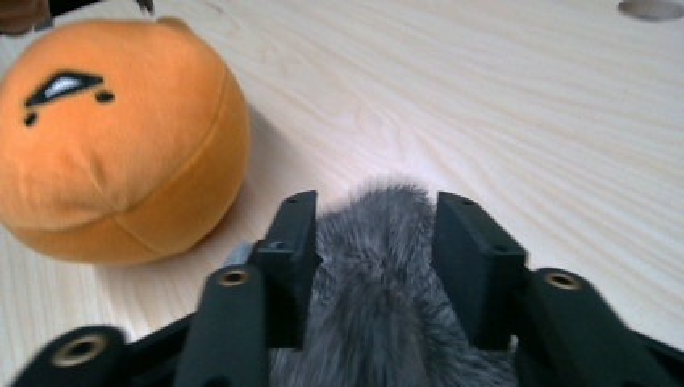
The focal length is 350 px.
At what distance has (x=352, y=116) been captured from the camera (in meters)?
0.254

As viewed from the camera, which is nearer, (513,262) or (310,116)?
(513,262)

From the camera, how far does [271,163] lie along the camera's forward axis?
23.3 cm

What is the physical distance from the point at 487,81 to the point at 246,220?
0.659 ft

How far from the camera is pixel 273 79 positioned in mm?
300

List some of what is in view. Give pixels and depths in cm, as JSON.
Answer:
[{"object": "fur", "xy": [375, 266], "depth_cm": 13.5}]

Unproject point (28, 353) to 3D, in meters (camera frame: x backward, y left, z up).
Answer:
(-0.169, 0.151, -0.077)

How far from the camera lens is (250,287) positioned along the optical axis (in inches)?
2.52

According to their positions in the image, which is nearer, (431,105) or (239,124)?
(239,124)

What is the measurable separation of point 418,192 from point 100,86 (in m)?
0.142

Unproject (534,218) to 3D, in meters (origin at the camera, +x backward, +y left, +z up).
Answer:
(-0.181, -0.101, -0.012)

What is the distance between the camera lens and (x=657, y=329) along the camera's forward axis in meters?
0.141

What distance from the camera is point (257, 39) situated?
353 millimetres

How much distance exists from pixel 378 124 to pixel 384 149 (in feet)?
0.083

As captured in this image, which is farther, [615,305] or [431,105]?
[431,105]

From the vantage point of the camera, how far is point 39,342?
6.76 inches

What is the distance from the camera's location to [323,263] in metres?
0.139

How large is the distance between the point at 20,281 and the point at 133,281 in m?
0.070
